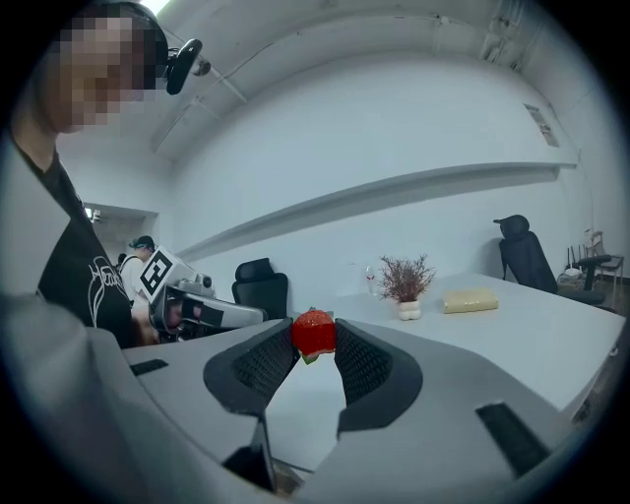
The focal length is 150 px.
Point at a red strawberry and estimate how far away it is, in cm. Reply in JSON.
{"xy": [313, 333], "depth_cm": 8.3}
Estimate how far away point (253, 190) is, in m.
1.15
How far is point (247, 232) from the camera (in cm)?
133.5
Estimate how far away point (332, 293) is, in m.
1.10
